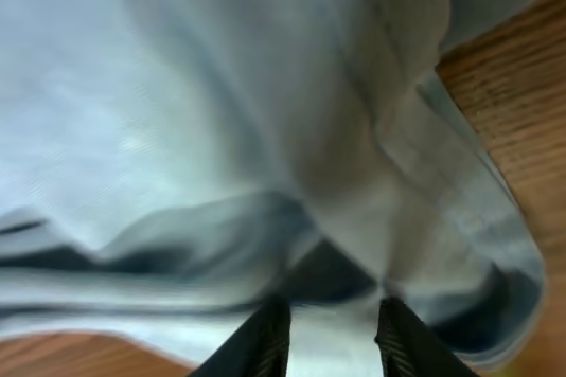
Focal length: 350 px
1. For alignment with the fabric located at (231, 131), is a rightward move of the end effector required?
Nope
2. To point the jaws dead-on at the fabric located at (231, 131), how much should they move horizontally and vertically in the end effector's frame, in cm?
Go 2.5 centimeters to the left and 4.8 centimeters up.
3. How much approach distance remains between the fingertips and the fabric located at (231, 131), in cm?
1.2 centimeters from the fingertips.
